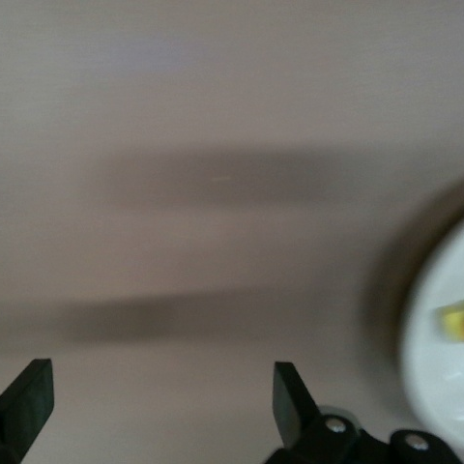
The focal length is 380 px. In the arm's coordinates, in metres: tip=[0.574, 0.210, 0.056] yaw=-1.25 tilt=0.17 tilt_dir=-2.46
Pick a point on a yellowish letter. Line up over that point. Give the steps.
Yellowish letter: pixel (459, 320)
Spot straight below the gripper: (165, 305)
Offset right in the image ~ 0.181 m
Offset up in the image ~ -0.014 m
Image right, in the arm's axes = (cos(yaw), sin(yaw)) = (cos(-1.25), sin(-1.25)) = (0.315, -0.949)
Image up, in the arm's axes = (-sin(yaw), cos(yaw)) = (0.949, 0.315)
Move = offset right * image right + offset up * image up = 0.181 * (0.315, -0.949) + (-0.014) * (0.949, 0.315) = (0.044, -0.176) m
Goal = tip + move = (0.574, 0.210) + (0.044, -0.176) = (0.618, 0.034) m
Length of the move = sqrt(0.044**2 + (-0.176)**2) = 0.181 m
Lined up already (within 0.02 m)? 0.181 >= 0.02, so no
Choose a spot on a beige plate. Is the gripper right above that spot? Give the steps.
Beige plate: pixel (459, 407)
Spot straight below the gripper: (165, 305)
Offset right in the image ~ 0.197 m
Offset up in the image ~ -0.081 m
Image right, in the arm's axes = (cos(yaw), sin(yaw)) = (cos(-1.25), sin(-1.25)) = (0.315, -0.949)
Image up, in the arm's axes = (-sin(yaw), cos(yaw)) = (0.949, 0.315)
Move = offset right * image right + offset up * image up = 0.197 * (0.315, -0.949) + (-0.081) * (0.949, 0.315) = (-0.015, -0.212) m
Goal = tip + move = (0.574, 0.210) + (-0.015, -0.212) = (0.559, -0.002) m
Length of the move = sqrt((-0.015)**2 + (-0.212)**2) = 0.213 m
Lined up (within 0.02 m)? 0.213 >= 0.02, so no
